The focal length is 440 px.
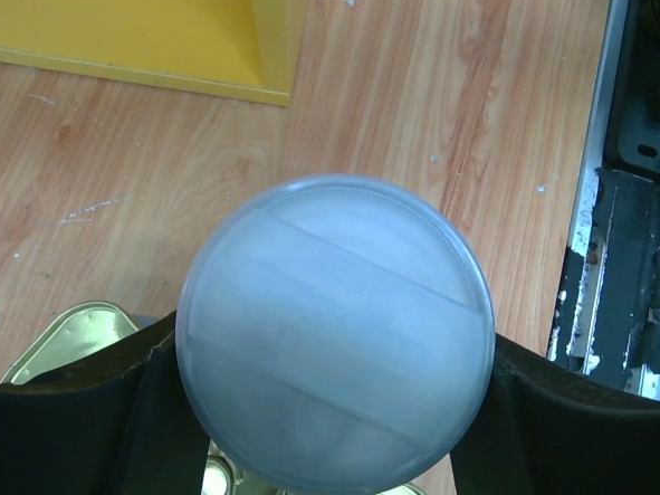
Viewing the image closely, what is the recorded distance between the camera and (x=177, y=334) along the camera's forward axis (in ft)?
0.32

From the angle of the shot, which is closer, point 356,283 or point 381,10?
point 356,283

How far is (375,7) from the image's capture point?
24.3cm

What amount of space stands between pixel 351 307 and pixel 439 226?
0.03 meters

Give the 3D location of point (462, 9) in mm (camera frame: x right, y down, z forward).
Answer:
(76, -136, 246)

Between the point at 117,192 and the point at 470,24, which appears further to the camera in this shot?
the point at 470,24

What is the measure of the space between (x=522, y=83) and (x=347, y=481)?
23.1cm

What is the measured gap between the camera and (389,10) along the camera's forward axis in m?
0.24

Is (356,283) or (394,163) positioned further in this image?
(394,163)

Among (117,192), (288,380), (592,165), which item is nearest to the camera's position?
(288,380)

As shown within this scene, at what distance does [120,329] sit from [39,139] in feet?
0.40

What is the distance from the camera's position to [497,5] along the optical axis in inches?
9.79

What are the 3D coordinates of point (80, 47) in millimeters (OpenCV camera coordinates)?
(-122, -97, 212)

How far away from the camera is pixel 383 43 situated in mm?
239

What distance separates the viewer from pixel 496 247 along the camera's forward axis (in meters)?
0.22

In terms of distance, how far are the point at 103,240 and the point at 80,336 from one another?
67mm

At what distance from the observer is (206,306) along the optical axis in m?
0.09

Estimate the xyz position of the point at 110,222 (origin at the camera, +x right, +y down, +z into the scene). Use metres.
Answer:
(-0.106, -0.012, 0.210)

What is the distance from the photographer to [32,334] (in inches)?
7.80

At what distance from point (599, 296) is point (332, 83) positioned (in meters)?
0.18

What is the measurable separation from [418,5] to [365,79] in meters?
0.06

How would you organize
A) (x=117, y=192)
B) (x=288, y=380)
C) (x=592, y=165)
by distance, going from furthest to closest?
(x=592, y=165), (x=117, y=192), (x=288, y=380)

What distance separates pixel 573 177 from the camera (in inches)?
9.09
